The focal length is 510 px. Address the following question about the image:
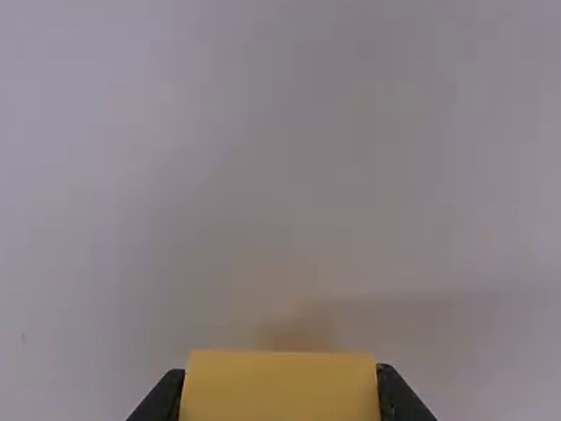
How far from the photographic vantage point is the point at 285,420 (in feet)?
0.25

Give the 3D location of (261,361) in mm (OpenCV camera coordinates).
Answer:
(-3, 25, 84)

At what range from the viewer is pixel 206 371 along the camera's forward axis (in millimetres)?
83

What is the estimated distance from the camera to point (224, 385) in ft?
0.27

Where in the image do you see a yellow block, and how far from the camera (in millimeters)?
(279, 390), 80 millimeters

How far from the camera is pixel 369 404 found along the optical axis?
0.264 ft

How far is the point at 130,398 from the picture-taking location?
12.7cm

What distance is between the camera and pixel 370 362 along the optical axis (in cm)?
8.5

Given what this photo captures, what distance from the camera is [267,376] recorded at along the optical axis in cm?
8.2

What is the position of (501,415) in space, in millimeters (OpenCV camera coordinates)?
(56, 52, 127)

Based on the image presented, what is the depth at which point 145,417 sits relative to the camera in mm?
72
